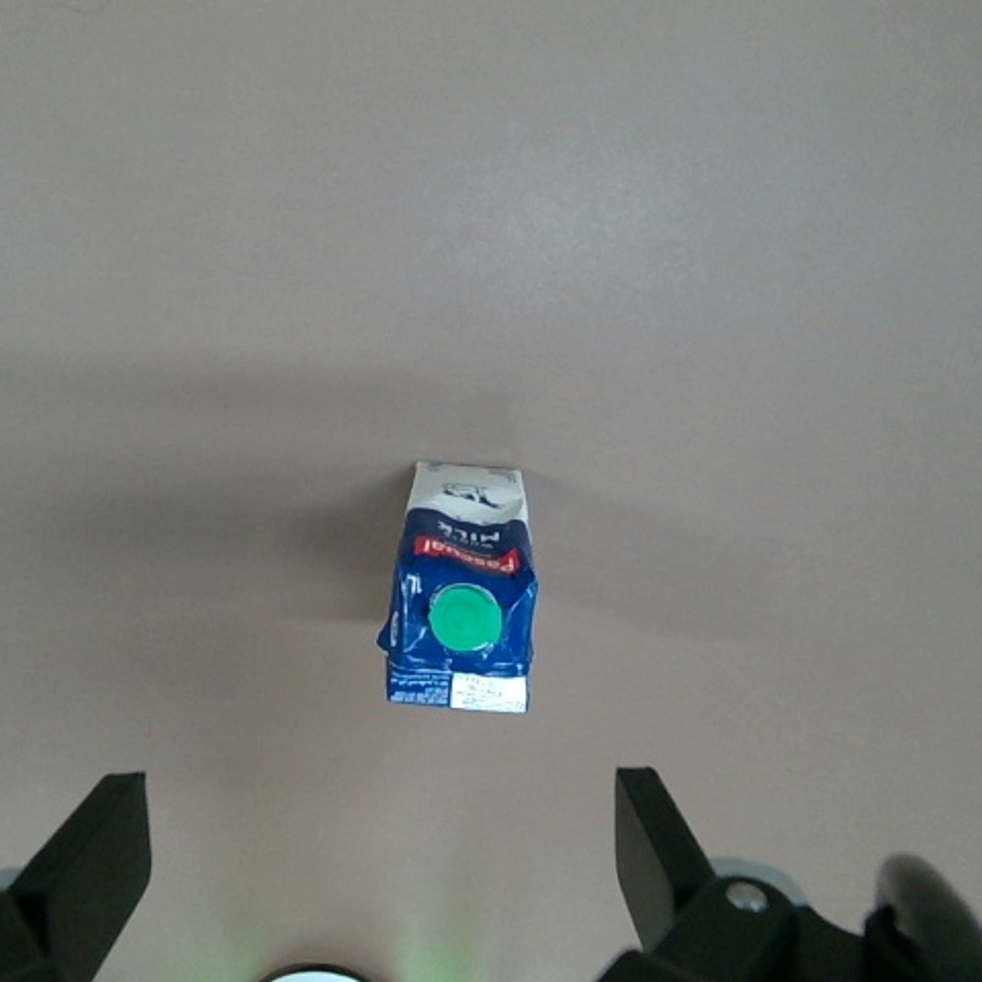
To be level with the milk, the gripper must still advance 21.5cm.
To line the gripper up with the milk, it needs to move 2.6cm right.
